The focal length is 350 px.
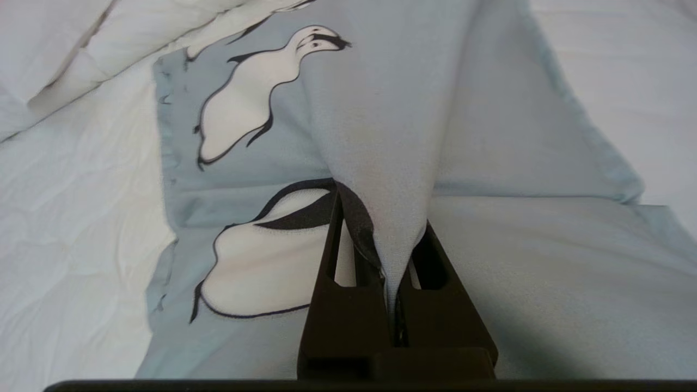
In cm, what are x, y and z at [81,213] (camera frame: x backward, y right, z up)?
(-81.5, -62.0, -4.0)

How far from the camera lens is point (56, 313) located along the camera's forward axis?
2.246 ft

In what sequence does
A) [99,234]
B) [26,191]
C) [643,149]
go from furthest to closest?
1. [26,191]
2. [99,234]
3. [643,149]

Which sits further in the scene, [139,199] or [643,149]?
[139,199]

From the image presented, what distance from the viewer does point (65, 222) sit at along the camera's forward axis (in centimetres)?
81.6

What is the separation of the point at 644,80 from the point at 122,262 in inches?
38.29

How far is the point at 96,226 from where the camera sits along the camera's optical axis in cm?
77.5

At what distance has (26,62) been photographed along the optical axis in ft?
3.025

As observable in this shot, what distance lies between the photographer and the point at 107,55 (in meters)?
1.009

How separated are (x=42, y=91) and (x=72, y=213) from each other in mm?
379

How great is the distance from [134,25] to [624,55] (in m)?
1.178

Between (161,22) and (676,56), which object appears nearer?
(676,56)

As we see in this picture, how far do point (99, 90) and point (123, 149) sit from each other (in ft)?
1.021

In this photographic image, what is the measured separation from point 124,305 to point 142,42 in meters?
0.758

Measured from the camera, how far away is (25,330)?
0.688 metres

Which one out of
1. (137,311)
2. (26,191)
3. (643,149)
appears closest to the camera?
(643,149)

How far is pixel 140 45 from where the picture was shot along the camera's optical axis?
39.74 inches

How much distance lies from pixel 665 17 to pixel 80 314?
1164mm

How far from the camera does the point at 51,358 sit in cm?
63.6

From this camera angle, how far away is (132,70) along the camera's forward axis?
1.043 meters

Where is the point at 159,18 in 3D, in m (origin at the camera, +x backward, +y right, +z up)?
(-0.993, -0.533, 0.501)

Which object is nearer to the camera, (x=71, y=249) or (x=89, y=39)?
(x=71, y=249)

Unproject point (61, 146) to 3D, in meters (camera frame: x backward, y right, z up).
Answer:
(-0.978, -0.799, 0.137)
